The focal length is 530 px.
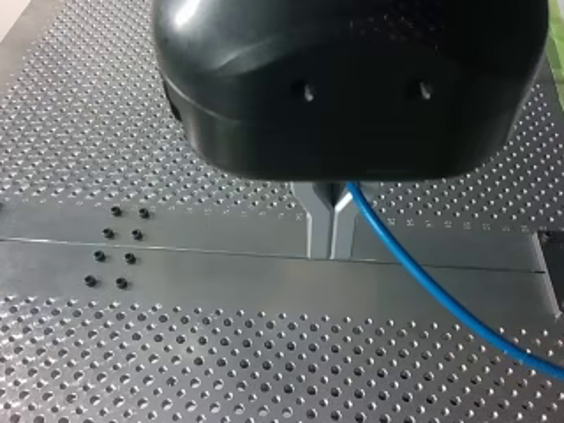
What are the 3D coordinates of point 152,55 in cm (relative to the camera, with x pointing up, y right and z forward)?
(22.2, -18.5, 77.6)

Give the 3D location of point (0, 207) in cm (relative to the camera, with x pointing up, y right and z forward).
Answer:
(0.5, -30.3, 58.4)

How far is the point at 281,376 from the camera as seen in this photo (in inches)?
18.01

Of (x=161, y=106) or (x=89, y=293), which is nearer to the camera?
(x=89, y=293)

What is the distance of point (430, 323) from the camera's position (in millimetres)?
492

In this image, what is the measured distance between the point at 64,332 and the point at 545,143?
1.899 feet

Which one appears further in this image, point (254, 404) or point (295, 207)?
point (295, 207)

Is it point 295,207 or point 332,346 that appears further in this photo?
point 295,207

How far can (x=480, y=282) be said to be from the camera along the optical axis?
522 millimetres

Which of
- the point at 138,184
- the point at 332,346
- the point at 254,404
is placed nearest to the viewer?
the point at 254,404

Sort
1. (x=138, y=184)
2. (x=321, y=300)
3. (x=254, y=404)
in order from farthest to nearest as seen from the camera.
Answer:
(x=138, y=184) → (x=321, y=300) → (x=254, y=404)

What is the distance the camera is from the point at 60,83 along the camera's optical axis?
0.73m

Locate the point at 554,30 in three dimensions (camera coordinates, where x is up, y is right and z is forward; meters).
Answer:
(0.277, 0.417, 0.828)

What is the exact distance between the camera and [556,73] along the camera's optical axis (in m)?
0.75

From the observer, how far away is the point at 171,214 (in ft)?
1.90

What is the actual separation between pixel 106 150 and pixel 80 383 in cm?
29.3

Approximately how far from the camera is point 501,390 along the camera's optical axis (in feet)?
1.48

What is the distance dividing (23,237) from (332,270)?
0.32 metres

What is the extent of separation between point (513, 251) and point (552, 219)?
68 mm

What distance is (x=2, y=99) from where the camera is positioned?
70.7 centimetres

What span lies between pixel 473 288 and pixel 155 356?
305mm

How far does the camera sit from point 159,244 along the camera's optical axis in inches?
21.73

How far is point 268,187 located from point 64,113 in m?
0.29
